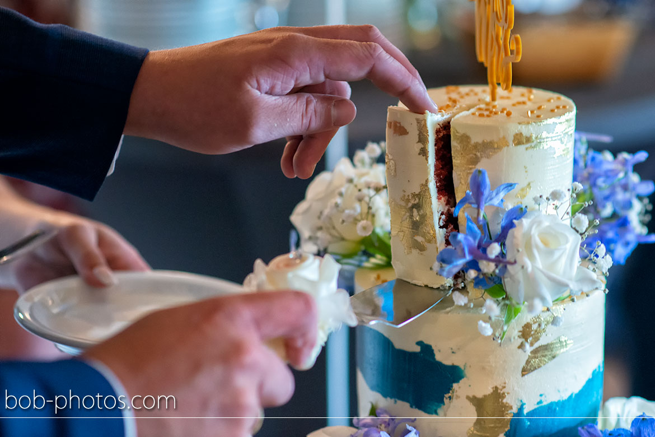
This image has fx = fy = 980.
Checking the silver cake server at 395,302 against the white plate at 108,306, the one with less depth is the silver cake server.
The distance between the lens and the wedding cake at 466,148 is 55.7 cm.
